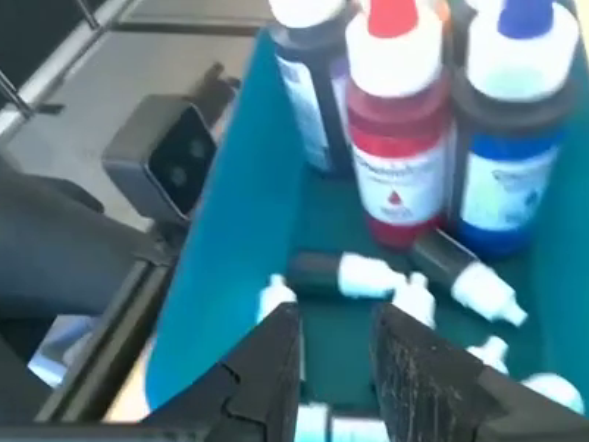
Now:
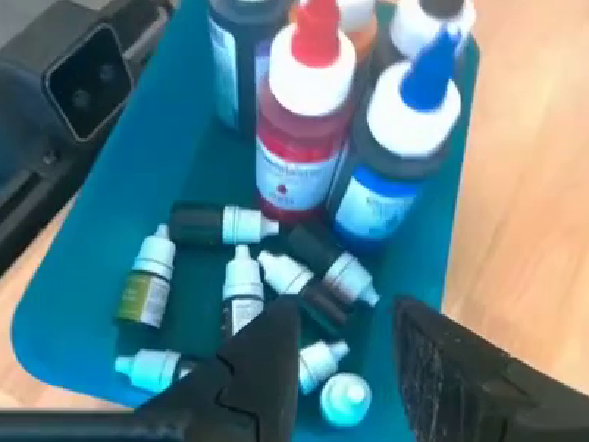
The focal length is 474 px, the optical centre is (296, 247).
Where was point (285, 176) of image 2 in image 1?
[394, 180]
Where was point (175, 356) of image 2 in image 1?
[321, 407]
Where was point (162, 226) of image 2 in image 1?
[276, 277]
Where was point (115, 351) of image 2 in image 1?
hidden
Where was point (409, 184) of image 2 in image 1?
[541, 135]
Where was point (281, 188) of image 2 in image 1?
[393, 198]
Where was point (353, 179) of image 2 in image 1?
[471, 157]
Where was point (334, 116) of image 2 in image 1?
[430, 90]
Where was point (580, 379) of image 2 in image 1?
out of view
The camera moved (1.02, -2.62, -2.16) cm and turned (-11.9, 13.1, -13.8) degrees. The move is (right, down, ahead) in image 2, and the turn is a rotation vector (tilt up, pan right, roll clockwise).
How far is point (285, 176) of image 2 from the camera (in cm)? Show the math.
Match in image 1: (394, 180)
Lens distortion: small
Without the rotation = (394, 180) rotated by (11.9, -13.1, 13.8) degrees = (312, 92)
Shift in y = 92 - 176 = -84 px
Pixels from centre = 92 - 247 = -155 px
Depth = (focal length × move down - pixels from centre × move ahead) / shift = (474 × (-2.62) - (-155) × (-2.16)) / (-84) = (-1241.88 - 334.8) / (-84) = -1576.68 / (-84) = 18.8 cm
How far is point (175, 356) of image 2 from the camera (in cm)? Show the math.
Match in image 1: (321, 407)
Lens distortion: small
Without the rotation = (321, 407) rotated by (11.9, -13.1, 13.8) degrees = (187, 294)
Shift in y = 294 - 356 = -62 px
Pixels from centre = 294 - 247 = 47 px
Depth = (focal length × move down - pixels from centre × move ahead) / shift = (474 × (-2.62) - 47 × (-2.16)) / (-62) = (-1241.88 - (-101.52)) / (-62) = -1140.36 / (-62) = 18.4 cm
